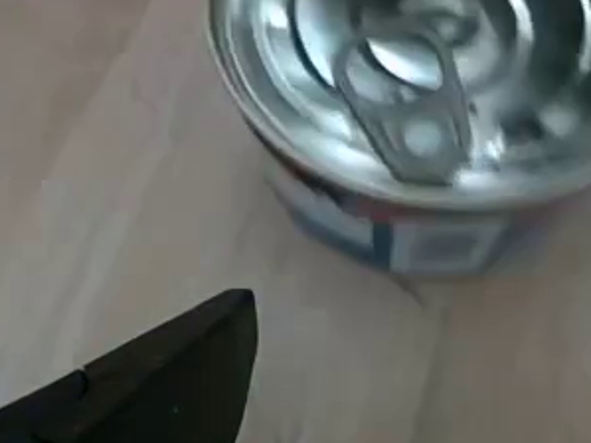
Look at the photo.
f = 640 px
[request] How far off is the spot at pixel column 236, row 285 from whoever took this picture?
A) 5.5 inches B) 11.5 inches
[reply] A) 5.5 inches
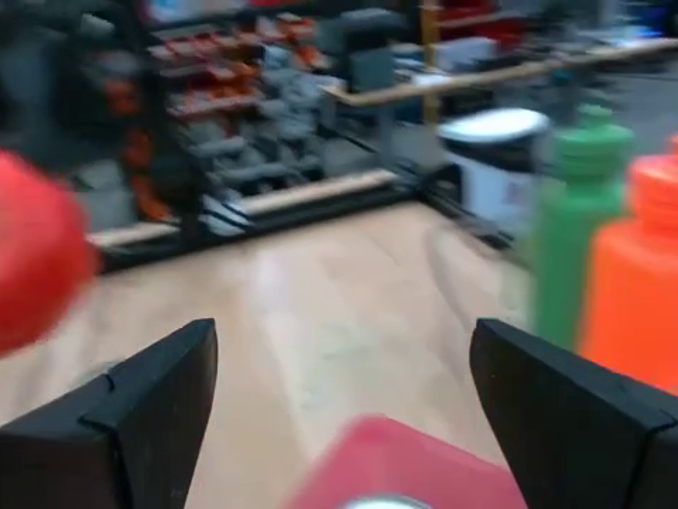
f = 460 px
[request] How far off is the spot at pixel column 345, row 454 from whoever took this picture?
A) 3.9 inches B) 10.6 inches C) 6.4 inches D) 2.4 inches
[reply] B) 10.6 inches
